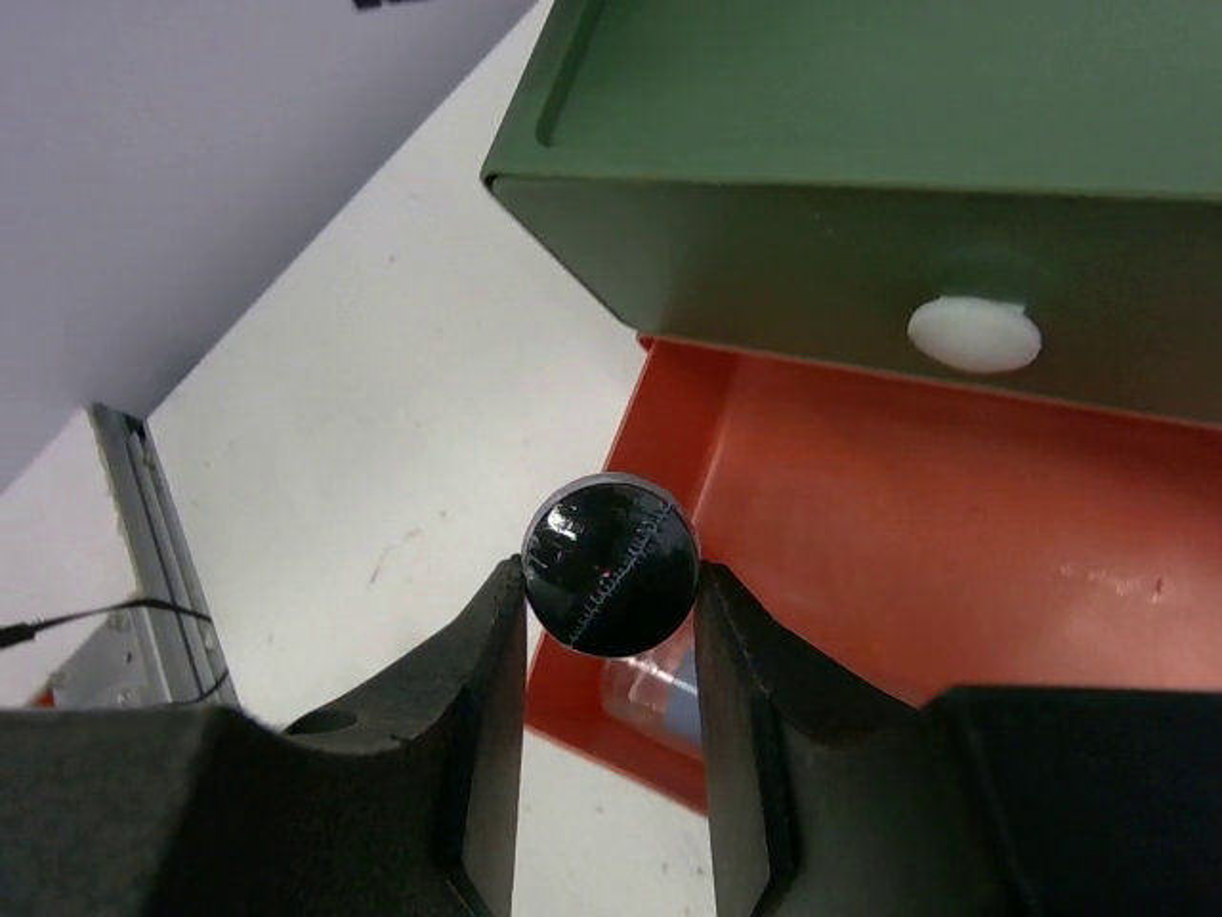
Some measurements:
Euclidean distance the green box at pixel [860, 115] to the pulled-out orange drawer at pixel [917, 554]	14.3 cm
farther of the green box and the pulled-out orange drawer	the pulled-out orange drawer
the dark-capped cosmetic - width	3.0 cm
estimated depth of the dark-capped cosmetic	12.8 cm
